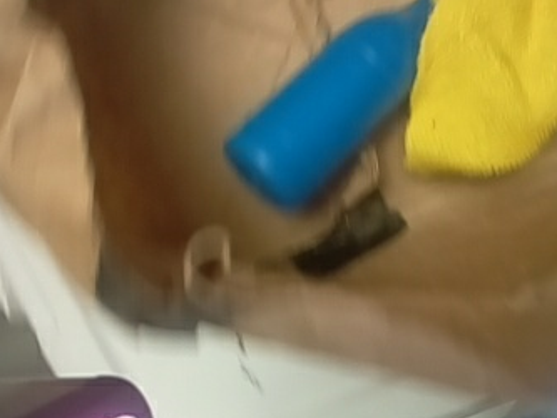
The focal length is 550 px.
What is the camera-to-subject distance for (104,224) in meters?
0.139

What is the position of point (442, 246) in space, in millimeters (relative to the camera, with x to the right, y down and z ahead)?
(65, 15, 217)

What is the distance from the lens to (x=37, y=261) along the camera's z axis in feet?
0.935

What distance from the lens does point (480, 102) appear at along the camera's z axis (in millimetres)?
181

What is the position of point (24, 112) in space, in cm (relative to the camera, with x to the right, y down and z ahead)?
(-6.6, -2.5, 14.9)

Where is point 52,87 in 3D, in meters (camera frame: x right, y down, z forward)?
(-0.058, -0.031, 0.147)

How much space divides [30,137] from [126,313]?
2.06 inches

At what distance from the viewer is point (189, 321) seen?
0.425 ft

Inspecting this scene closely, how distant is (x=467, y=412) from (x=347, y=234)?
107 millimetres

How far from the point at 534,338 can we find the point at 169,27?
0.190 m

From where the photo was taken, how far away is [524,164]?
0.216m

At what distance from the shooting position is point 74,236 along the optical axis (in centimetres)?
13.9

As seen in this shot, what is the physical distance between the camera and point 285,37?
0.758ft

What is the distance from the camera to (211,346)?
0.271m

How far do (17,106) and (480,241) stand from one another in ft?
0.535

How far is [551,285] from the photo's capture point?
14.5 centimetres
